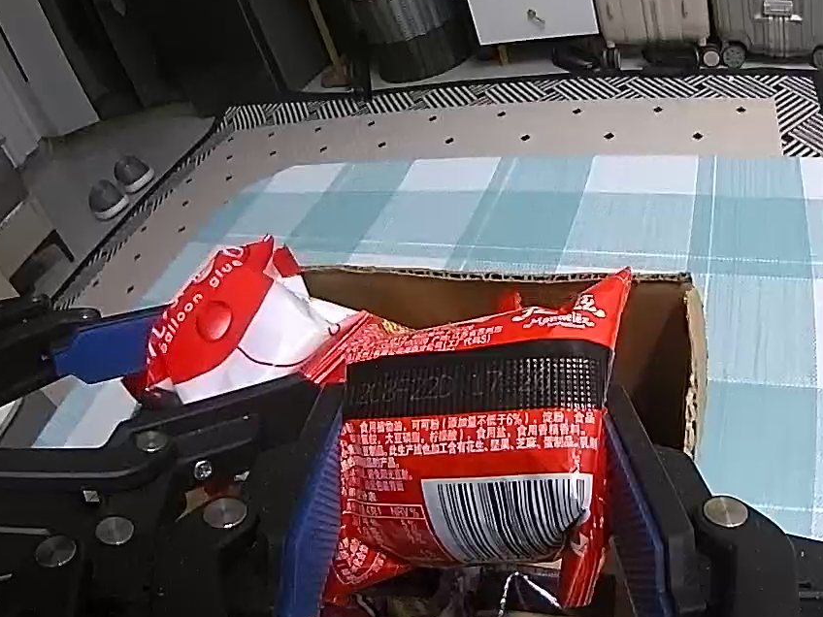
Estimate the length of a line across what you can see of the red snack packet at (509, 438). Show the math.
Actual span ~ 4.6 cm
Edge pixels: (341, 427), (604, 445)
Span in the image = sqrt((604 - 341)**2 + (445 - 427)**2) = 264 px
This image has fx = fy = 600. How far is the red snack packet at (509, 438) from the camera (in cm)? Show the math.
Distance = focal length * actual span / span in the image = 600 * 4.6 / 264 = 10.5 cm
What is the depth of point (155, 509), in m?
0.081
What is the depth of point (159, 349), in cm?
15.7
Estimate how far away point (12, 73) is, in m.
2.358
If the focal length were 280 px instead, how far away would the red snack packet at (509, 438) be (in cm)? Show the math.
Distance = focal length * actual span / span in the image = 280 * 4.6 / 264 = 4.9 cm
